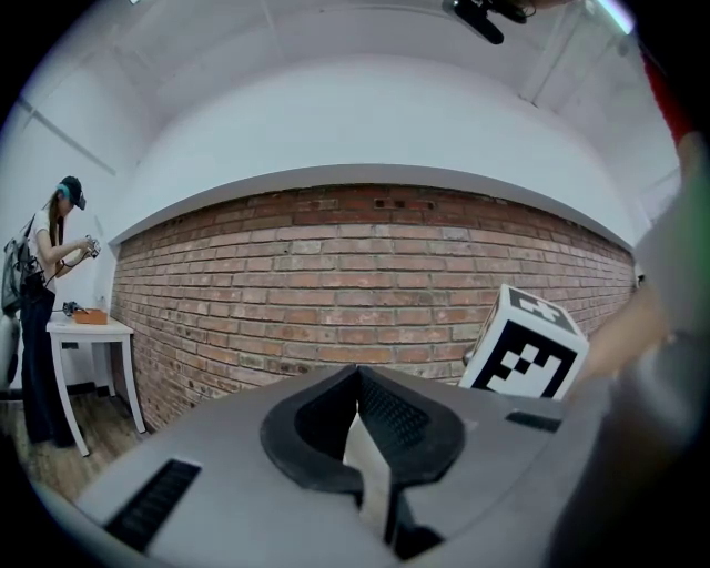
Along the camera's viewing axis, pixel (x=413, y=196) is fifty-nine centimetres out.
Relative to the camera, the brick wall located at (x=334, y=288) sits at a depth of fifty-four centimetres.
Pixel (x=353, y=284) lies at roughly fifty-four centimetres from the camera.
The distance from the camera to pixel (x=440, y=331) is fifty centimetres.
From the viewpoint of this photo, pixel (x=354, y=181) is fifty-four centimetres away.
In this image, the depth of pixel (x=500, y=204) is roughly fifty-seven centimetres.
